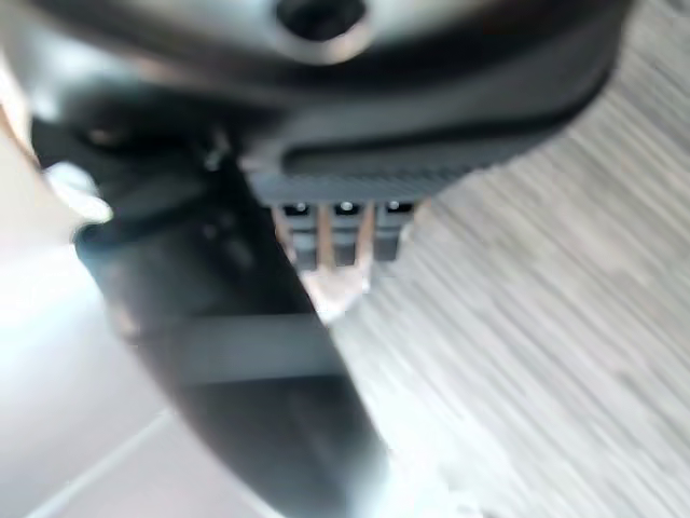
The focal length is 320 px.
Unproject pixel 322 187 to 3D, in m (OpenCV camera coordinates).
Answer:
(-0.007, -0.026, 0.102)

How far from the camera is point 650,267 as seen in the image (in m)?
0.649

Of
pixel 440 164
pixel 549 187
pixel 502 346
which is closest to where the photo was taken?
pixel 440 164

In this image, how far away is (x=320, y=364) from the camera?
85 millimetres

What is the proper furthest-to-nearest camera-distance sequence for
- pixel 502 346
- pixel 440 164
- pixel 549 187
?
pixel 502 346 → pixel 549 187 → pixel 440 164

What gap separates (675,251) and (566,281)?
203mm

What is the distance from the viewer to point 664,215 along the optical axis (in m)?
0.585

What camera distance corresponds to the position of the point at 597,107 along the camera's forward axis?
1.892ft

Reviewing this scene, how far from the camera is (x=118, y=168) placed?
0.215 ft

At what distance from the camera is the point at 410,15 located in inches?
2.29

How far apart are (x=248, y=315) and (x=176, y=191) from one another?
0.031m

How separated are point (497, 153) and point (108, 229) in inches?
3.41

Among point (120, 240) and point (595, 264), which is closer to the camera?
point (120, 240)

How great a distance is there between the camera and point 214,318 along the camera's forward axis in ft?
0.244

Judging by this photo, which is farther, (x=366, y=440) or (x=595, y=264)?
(x=595, y=264)

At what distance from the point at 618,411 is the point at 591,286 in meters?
0.328

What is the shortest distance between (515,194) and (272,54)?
859 mm

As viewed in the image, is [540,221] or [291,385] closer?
[291,385]

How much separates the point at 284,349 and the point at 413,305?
997 millimetres

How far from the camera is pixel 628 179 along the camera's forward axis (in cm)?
60.0

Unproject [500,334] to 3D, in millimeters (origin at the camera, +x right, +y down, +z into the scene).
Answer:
(436, 177, 904)

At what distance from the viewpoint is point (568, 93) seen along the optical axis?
0.202ft

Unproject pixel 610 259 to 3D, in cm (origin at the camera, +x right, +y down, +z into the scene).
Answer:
(57.4, -2.3, 69.8)
